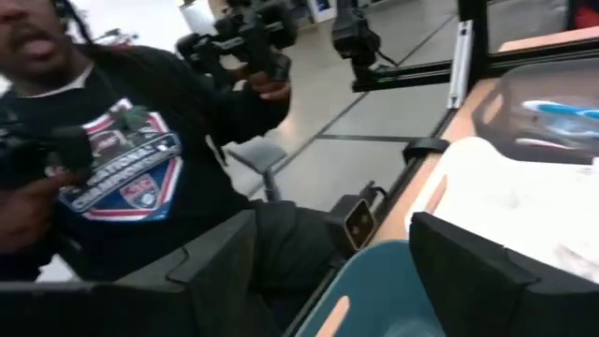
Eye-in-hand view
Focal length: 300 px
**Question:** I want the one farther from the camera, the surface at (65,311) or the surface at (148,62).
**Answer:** The surface at (148,62).

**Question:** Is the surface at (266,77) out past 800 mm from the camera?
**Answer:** No.

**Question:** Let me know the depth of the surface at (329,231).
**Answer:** About 313 mm.

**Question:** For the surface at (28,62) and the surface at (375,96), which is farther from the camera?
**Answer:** The surface at (375,96).

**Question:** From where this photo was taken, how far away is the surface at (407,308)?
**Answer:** About 235 mm.

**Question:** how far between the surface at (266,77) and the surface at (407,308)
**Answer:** About 341 mm.

